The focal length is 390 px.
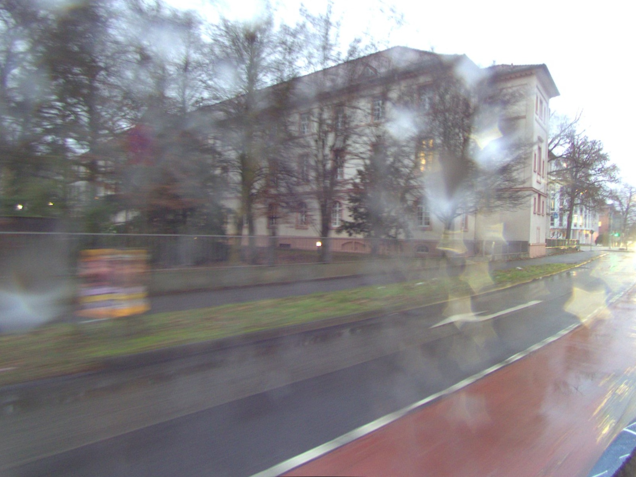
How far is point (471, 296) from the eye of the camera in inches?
425

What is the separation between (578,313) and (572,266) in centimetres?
1568

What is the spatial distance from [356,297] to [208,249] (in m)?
9.41

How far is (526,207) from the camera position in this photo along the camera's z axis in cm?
2753

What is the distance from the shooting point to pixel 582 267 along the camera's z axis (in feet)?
71.3

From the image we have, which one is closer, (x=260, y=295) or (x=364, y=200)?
(x=260, y=295)

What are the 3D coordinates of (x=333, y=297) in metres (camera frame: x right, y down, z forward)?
(0.35, 1.27, 8.89)

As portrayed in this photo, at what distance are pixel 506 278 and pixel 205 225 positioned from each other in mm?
11870

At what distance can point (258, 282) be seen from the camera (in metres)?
10.8

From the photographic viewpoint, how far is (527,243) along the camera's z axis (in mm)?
26685

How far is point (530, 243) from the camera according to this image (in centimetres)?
2720

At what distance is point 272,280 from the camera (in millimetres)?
11143

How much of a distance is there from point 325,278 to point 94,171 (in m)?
6.73

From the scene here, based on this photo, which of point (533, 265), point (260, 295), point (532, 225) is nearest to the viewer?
point (260, 295)

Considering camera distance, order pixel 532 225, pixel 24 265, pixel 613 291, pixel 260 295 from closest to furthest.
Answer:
pixel 260 295
pixel 24 265
pixel 613 291
pixel 532 225

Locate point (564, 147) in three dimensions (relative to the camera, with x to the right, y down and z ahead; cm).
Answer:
(1890, -674, 3010)

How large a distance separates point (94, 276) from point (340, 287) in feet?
21.9

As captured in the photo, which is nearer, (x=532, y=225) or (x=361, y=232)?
(x=361, y=232)

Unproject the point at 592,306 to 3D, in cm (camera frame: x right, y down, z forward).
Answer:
(615, 147, 886)

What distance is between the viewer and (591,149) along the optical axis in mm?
29812

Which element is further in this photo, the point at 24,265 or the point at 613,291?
the point at 613,291

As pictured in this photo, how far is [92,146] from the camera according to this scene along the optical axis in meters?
8.85

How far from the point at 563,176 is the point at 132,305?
37.8 m
